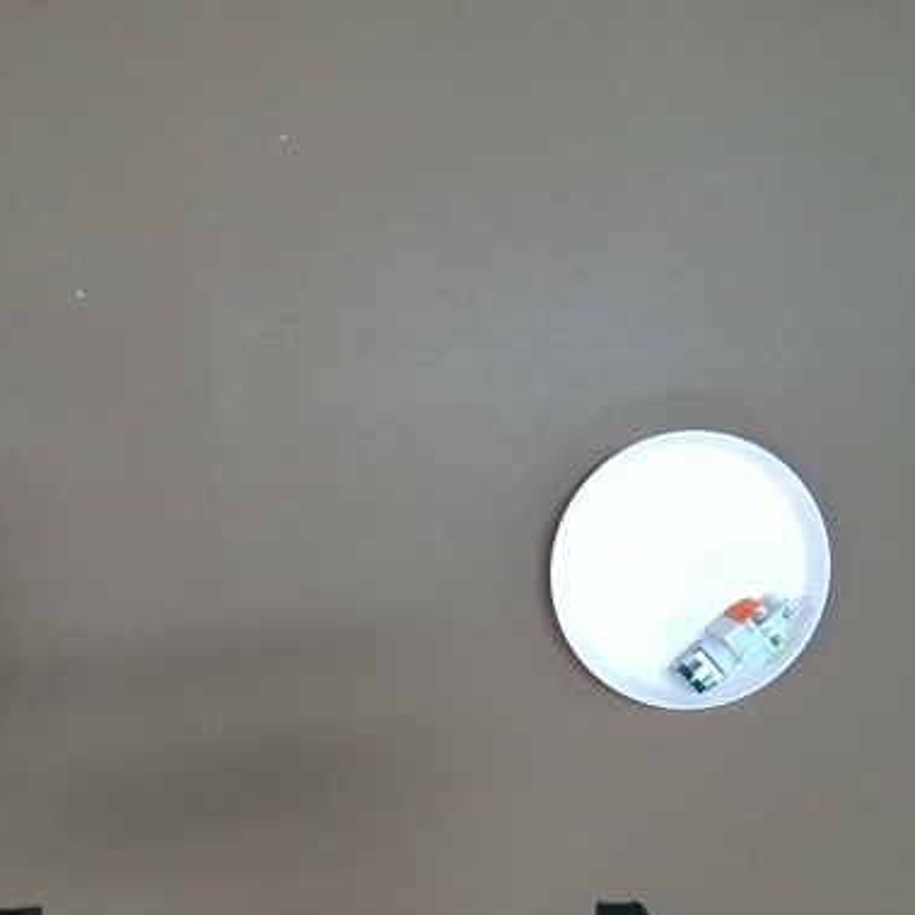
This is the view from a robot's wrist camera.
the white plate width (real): 18 centimetres
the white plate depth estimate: 62 centimetres
